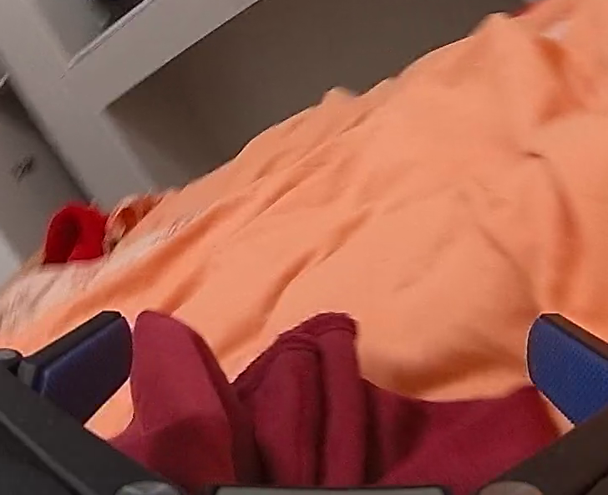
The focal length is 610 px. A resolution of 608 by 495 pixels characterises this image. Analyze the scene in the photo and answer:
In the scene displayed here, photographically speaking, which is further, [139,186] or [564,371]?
[139,186]

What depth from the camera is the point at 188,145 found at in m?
2.349

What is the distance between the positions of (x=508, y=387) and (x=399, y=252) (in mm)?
134

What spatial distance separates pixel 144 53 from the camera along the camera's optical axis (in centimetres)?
188.1

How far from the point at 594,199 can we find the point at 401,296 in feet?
0.371

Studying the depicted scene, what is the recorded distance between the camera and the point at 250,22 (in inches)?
88.70

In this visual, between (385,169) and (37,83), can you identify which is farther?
(37,83)

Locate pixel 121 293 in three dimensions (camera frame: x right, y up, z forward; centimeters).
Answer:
(-19.8, -5.3, 65.5)

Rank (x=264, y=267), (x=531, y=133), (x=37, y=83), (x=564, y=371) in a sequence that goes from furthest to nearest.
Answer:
1. (x=37, y=83)
2. (x=264, y=267)
3. (x=531, y=133)
4. (x=564, y=371)

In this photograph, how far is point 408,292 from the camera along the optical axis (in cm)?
31.2

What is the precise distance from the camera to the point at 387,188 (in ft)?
1.552

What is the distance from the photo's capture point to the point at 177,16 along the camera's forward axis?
1790 millimetres

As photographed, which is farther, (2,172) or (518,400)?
(2,172)

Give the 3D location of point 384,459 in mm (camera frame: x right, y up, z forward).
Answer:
(30, -82, 226)

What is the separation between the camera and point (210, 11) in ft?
5.767

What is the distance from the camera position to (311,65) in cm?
229.3

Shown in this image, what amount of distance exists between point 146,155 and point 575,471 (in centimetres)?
218.7

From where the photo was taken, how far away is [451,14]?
2.061 m

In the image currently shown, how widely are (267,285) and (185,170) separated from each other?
191.2cm

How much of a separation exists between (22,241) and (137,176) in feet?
1.812

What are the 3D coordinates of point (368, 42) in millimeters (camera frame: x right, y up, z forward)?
(239, 758, 2196)

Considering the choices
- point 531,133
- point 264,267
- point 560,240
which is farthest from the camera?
point 264,267

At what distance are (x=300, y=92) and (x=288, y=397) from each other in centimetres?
220.7
